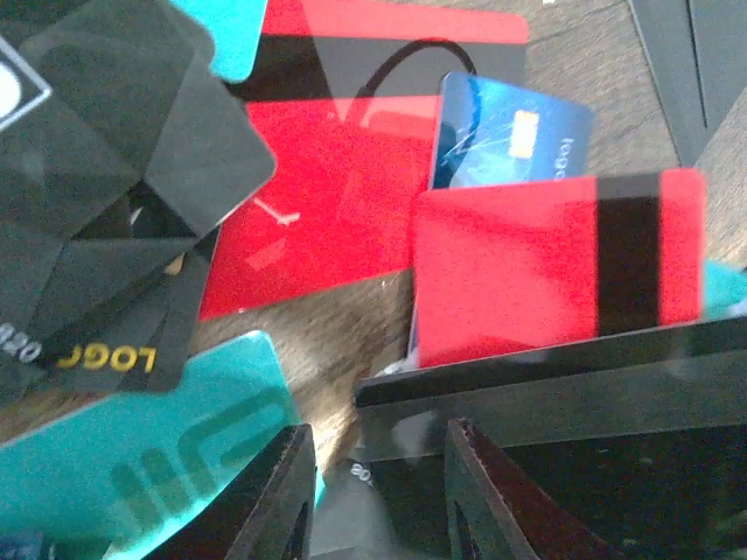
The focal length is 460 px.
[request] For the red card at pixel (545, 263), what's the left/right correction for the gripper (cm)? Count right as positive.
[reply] 3.5
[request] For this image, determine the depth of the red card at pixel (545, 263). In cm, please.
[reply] 9.7
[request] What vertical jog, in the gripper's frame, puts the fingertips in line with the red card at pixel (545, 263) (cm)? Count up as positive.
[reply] 3.5
